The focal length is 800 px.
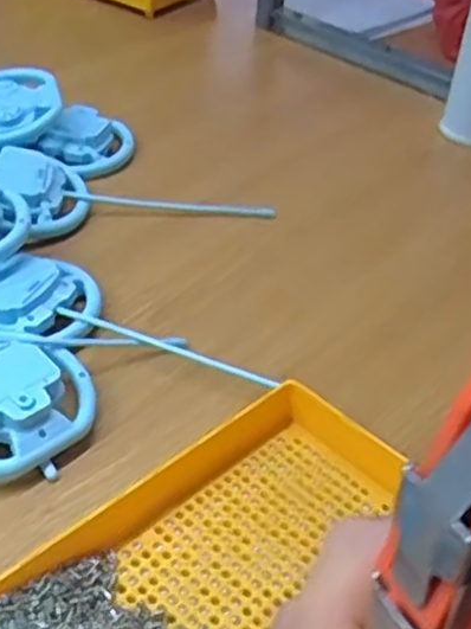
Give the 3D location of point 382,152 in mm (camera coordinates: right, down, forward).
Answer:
(149, -163, 819)

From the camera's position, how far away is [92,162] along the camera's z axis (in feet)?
2.325

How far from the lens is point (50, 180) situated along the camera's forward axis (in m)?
0.643

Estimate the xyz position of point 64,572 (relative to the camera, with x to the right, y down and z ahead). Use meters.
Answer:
(-0.079, 0.120, 0.369)

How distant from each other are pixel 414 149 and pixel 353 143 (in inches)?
2.54

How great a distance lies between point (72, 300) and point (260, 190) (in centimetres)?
34.4

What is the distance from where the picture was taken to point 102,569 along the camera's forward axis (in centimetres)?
38.0

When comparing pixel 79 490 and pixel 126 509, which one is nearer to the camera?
pixel 126 509

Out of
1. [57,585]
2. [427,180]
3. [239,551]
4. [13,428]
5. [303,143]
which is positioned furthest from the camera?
[303,143]

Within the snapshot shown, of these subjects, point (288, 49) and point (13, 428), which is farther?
point (288, 49)

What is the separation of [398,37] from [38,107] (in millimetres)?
673

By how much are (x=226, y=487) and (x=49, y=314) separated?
181mm

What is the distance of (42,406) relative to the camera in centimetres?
44.5

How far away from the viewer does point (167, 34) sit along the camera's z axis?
3.457 feet

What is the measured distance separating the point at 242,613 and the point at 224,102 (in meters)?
0.729

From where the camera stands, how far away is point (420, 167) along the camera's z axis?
0.788 metres

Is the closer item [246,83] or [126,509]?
[126,509]

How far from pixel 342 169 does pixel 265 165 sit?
9.6cm

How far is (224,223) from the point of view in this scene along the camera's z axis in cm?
68.1

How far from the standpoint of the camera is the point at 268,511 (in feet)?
1.376

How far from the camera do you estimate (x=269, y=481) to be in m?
0.434

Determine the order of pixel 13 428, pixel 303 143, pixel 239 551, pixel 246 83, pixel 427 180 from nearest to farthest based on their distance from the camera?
1. pixel 239 551
2. pixel 13 428
3. pixel 427 180
4. pixel 303 143
5. pixel 246 83

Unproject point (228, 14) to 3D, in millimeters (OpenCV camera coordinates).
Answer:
(-9, -402, 1107)
